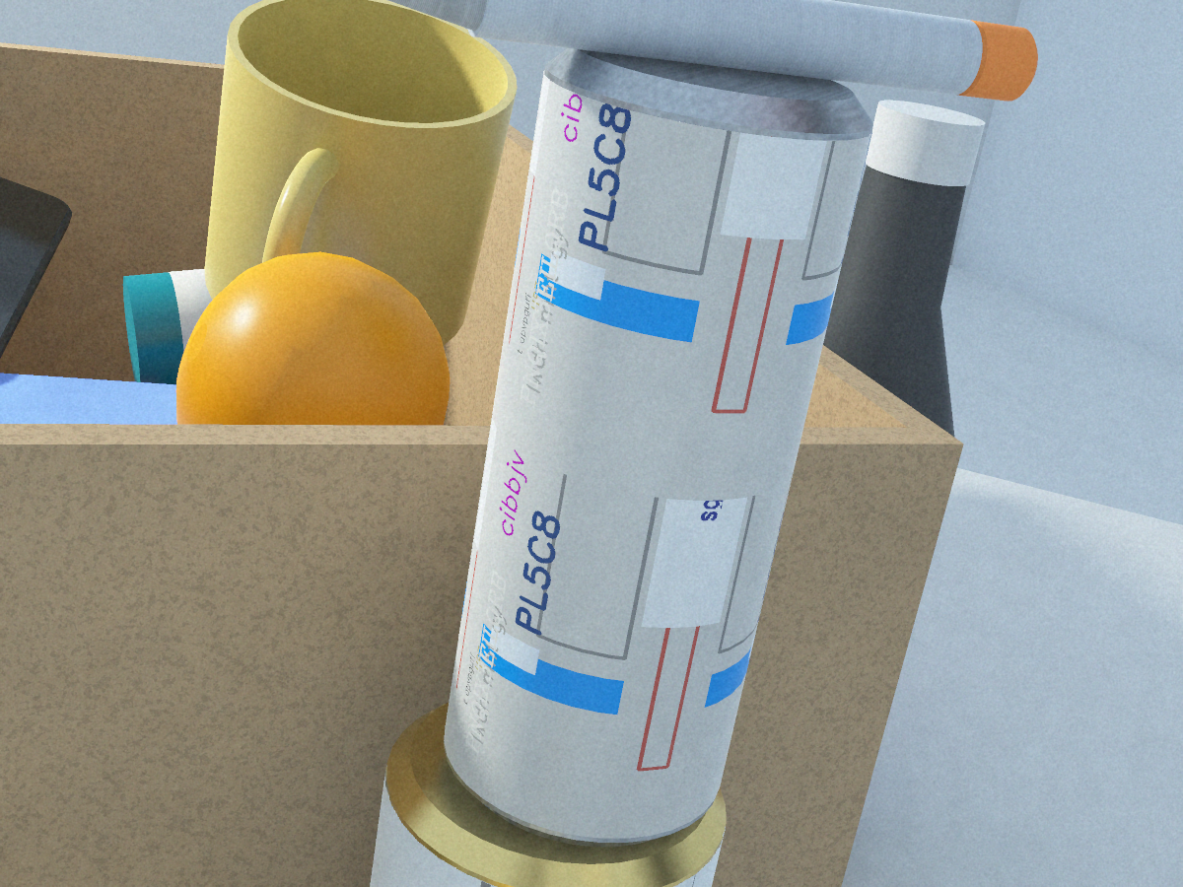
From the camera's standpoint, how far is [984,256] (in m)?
4.153

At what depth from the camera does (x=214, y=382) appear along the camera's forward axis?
1.229ft

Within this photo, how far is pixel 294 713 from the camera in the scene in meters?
0.318

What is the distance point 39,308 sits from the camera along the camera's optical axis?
65.3 cm

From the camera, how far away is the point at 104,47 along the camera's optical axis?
2774 mm

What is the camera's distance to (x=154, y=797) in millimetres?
314

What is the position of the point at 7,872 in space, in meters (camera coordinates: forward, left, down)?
(0.308, 0.118, 0.087)

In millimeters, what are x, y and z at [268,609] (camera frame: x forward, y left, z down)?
(306, 65, 33)

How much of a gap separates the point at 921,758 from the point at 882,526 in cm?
22.1

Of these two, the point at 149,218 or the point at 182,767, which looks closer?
the point at 182,767

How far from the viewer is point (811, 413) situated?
15.74 inches

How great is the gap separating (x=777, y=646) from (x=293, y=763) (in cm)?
11.5

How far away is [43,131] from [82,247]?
0.051 meters

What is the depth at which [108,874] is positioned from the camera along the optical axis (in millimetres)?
317

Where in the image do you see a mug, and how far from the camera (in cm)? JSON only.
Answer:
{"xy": [356, 164], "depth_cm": 45.4}

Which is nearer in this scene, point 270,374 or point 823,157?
point 823,157

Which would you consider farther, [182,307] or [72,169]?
[72,169]

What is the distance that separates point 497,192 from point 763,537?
0.385m
